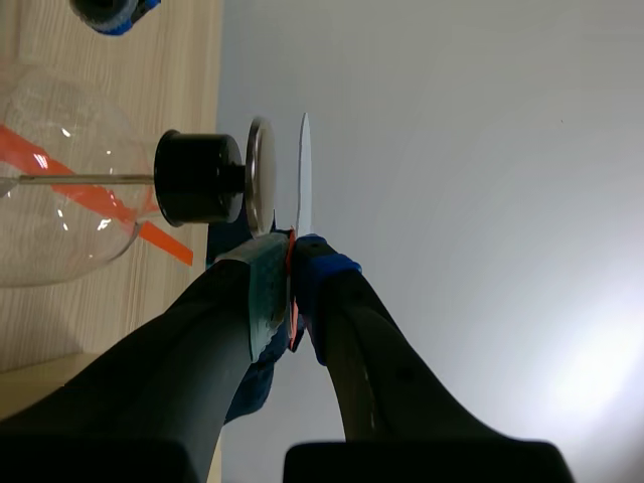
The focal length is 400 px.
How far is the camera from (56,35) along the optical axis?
0.881 ft

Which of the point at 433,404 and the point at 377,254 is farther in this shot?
the point at 377,254

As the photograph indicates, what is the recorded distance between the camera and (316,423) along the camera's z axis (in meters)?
1.556

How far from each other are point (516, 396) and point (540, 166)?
0.892m

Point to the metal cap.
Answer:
[259, 176]

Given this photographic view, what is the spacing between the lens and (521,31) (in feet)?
2.906

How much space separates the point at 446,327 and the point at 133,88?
115.9 cm

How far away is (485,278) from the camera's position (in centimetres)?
118.6

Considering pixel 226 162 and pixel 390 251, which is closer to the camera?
pixel 226 162

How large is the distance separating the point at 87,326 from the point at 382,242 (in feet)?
2.952

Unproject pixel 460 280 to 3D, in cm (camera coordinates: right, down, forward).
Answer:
(40.0, 12.5, 119.1)

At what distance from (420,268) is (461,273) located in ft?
0.415

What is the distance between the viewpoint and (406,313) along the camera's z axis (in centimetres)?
126.0

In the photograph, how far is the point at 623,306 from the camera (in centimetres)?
122.0

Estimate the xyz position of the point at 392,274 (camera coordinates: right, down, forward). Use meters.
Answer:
(0.194, 0.106, 1.187)

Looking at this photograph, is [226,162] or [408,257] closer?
[226,162]

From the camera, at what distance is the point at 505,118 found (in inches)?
38.23

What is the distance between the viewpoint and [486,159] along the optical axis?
101.8cm
